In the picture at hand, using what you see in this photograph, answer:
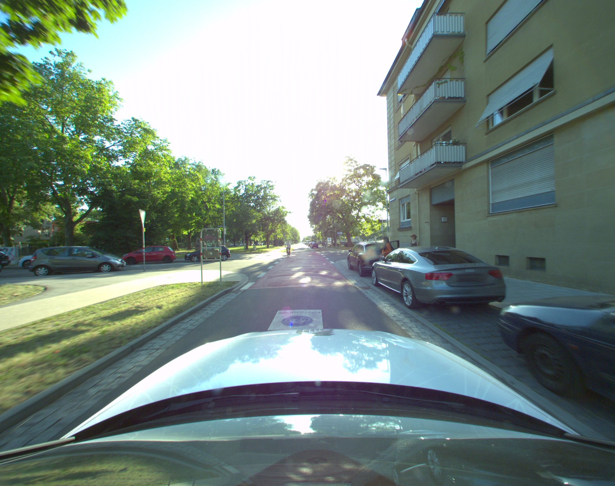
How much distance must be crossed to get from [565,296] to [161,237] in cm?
3196

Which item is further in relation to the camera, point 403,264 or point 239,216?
point 239,216

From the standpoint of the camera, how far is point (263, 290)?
26.1 feet

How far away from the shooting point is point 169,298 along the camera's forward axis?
6856 millimetres

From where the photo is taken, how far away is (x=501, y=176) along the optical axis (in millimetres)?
8646

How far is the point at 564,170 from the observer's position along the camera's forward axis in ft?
21.2

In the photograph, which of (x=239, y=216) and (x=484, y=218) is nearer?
(x=484, y=218)

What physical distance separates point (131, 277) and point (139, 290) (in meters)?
3.84

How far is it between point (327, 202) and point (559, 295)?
3623cm

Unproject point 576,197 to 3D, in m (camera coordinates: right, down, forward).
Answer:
(7.11, -1.18, 6.19)

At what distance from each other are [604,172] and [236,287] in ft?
35.9

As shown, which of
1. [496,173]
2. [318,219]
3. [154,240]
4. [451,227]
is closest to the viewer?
[496,173]

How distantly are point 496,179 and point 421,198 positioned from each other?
17.6 feet

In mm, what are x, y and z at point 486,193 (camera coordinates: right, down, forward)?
(6973, -1900, 9196)

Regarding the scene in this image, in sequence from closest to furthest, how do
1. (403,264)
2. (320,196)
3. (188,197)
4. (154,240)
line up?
(403,264)
(154,240)
(188,197)
(320,196)

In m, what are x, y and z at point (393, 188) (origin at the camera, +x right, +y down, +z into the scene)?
(6.41, -4.09, 17.98)

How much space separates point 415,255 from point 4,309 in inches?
387

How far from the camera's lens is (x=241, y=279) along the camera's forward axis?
1066cm

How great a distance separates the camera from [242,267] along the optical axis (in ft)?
51.0

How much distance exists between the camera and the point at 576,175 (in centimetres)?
617

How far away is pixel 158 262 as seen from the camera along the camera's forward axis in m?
21.3

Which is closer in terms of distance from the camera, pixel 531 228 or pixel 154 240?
pixel 531 228

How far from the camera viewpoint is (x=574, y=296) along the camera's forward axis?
2599 millimetres
